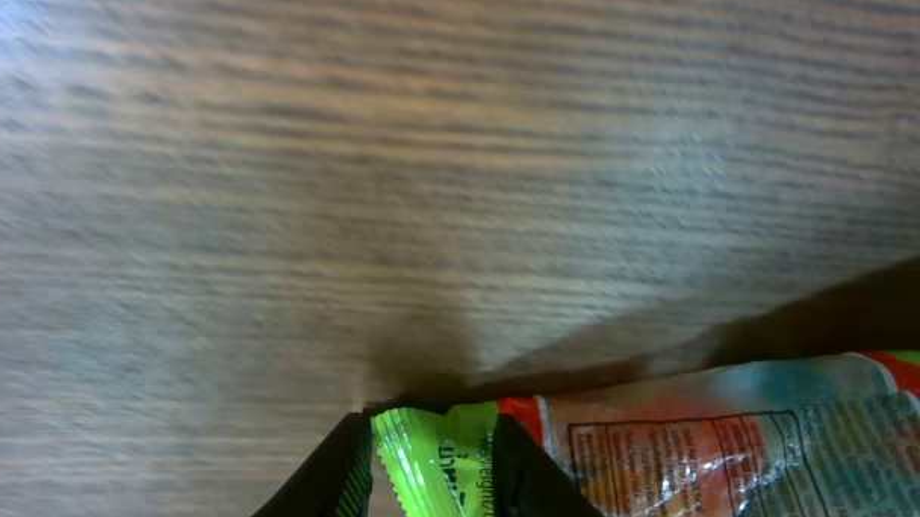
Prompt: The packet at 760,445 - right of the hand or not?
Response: Yes

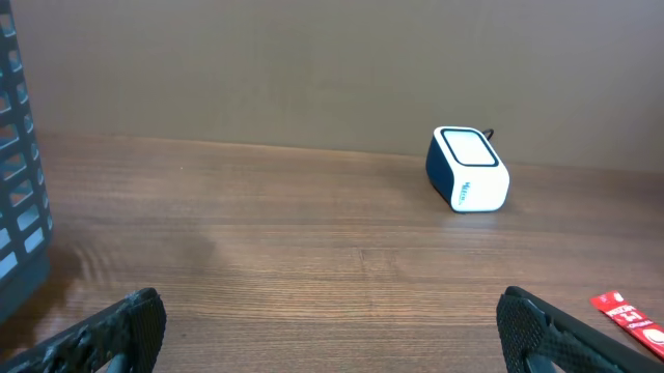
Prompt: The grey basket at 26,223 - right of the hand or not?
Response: No

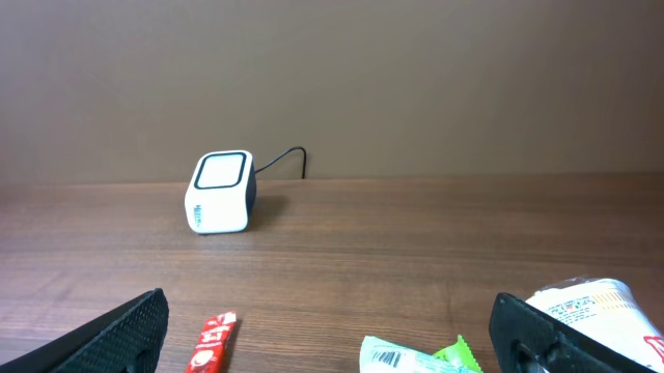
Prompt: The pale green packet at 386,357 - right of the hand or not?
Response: Yes

